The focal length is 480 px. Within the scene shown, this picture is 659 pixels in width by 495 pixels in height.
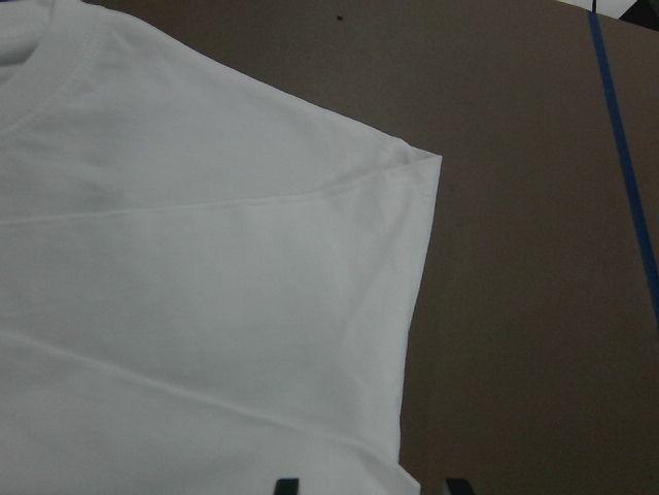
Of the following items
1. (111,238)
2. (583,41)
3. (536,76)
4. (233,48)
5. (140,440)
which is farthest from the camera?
(583,41)

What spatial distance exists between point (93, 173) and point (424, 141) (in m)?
0.185

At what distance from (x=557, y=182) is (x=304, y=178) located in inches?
6.73

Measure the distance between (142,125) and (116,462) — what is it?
158 millimetres

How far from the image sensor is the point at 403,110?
0.974 ft

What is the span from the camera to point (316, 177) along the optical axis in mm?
260

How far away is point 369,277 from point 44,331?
14.8 centimetres

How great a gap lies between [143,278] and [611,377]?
0.834 feet

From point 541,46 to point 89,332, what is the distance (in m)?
0.356

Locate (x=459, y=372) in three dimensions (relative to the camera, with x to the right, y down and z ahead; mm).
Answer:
(66, 64, 242)

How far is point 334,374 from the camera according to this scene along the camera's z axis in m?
0.222

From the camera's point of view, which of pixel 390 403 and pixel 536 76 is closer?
pixel 390 403

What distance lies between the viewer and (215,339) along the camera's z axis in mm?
214

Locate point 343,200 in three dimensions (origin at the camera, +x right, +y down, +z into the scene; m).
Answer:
(0.007, -0.025, 0.258)

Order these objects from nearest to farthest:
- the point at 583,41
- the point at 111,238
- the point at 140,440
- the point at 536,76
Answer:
the point at 140,440, the point at 111,238, the point at 536,76, the point at 583,41

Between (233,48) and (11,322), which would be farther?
(233,48)

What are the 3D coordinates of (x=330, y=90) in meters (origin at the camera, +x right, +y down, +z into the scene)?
(0.000, -0.094, 0.287)

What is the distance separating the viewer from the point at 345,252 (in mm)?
247

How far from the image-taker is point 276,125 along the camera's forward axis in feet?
0.872

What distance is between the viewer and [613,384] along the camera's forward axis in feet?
0.871

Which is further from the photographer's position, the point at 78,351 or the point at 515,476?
the point at 515,476

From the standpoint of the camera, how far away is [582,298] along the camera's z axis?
28.1 cm

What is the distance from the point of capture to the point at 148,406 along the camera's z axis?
0.647 feet
